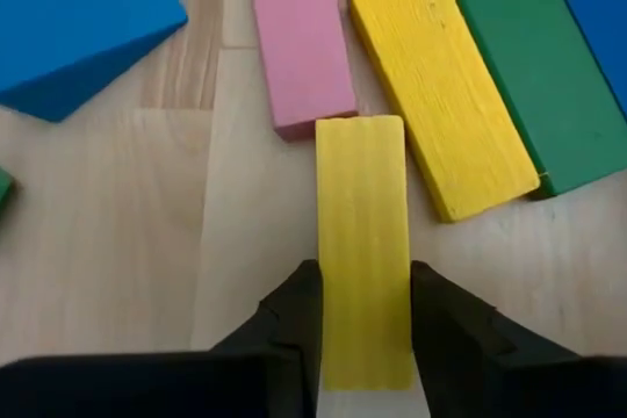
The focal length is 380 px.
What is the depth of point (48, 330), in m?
0.129
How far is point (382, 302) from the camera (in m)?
0.097
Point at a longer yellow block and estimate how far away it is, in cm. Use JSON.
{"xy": [441, 99], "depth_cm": 10.0}
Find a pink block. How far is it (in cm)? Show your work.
Location: (301, 58)
Endpoints: (265, 72), (347, 58)
Span in the image = sqrt((347 - 265)^2 + (72 - 58)^2) = 83 px
True span: about 2.4 cm
Distance = focal length * true span / span in the image = 380 * 2.4 / 83 = 11.0 cm
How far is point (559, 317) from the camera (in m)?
0.105
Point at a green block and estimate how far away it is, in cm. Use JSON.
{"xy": [543, 86], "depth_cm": 9.7}
